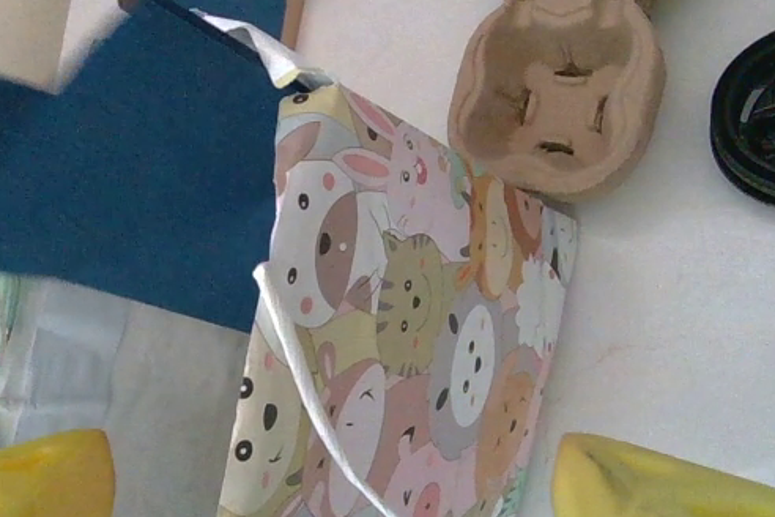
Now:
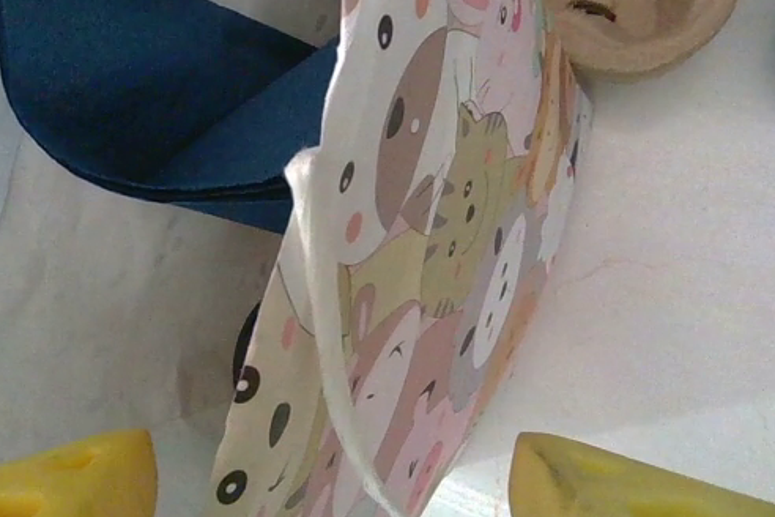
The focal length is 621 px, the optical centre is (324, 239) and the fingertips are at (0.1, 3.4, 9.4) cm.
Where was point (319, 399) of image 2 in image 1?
[300, 409]
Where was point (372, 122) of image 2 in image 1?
[305, 246]
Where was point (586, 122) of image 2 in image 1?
[567, 234]
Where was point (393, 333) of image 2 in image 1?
[359, 380]
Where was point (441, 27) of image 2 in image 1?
[350, 192]
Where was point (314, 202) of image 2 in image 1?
[271, 289]
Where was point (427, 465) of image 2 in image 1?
[425, 501]
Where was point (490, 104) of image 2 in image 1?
[412, 229]
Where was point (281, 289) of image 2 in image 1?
[260, 336]
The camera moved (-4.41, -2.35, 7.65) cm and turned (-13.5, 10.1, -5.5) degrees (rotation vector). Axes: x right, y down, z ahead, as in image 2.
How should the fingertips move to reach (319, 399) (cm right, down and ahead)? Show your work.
Same point in image 1: (300, 409)
Lens distortion: small
Corrected for the turn = (300, 409) rotated by (13.5, -10.1, 5.5) degrees = (182, 252)
Shift in y = 252 - 399 = -147 px
Pixels from centre = 252 - 239 = 13 px
Depth = (focal length · move down - pixels from centre · move ahead) / shift = (621 · (-2.35) - 13 · 7.65) / (-147) = (-1459.35 - 99.45) / (-147) = -1558.8 / (-147) = 10.6 cm
Right of the camera = (x - centre x) · depth / focal length = (319 - 324) · 10.6 / 621 = -0.1 cm
Down from the camera = (y - centre y) · depth / focal length = (399 - 239) · 10.6 / 621 = 2.7 cm
From the fingertips = (right, down, depth) - fingertips = (-0.1, 2.7, 10.6) - (0.1, 3.4, 9.4) = (-0.2, -0.7, 1.2) cm
Between the fingers? maybe
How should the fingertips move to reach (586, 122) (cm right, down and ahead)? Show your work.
Same point in image 1: (567, 234)
Lens distortion: small
Corrected for the turn = (567, 234) rotated by (13.5, -10.1, 5.5) degrees = (458, 107)
Shift in x = 458 - 586 = -128 px
Pixels from centre = 458 - 324 = 134 px
Depth = (focal length · move right - pixels from centre · move ahead) / shift = (621 · (-4.41) - 134 · 7.65) / (-128) = (-2738.61 - 1025.1) / (-128) = -3763.71 / (-128) = 29.4 cm
Right of the camera = (x - centre x) · depth / focal length = (586 - 324) · 29.4 / 621 = 12.4 cm
Down from the camera = (y - centre y) · depth / focal length = (122 - 239) · 29.4 / 621 = -5.5 cm
From the fingertips = (right, down, depth) - fingertips = (12.4, -5.5, 29.4) - (0.1, 3.4, 9.4) = (12.3, -8.9, 20.0) cm
Between the fingers? no
